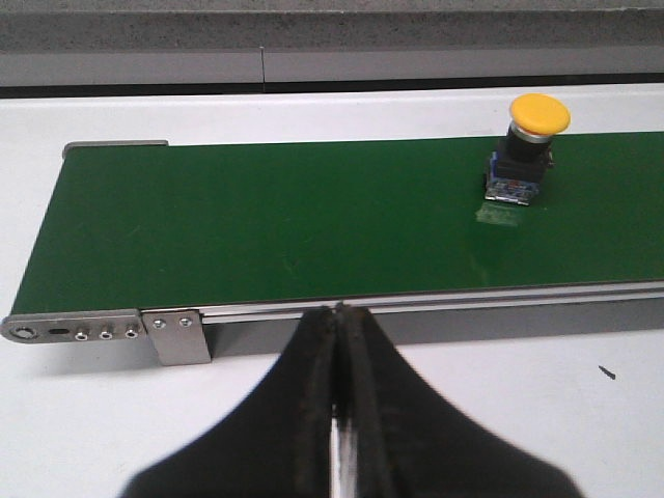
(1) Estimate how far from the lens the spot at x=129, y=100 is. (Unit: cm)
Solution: 54.2 cm.
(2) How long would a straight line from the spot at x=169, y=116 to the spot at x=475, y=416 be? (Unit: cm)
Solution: 40.3 cm.
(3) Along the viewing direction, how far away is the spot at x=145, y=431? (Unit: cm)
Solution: 33.4 cm.
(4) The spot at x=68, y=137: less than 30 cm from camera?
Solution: Nope.
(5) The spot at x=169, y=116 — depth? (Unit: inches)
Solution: 20.8 in.
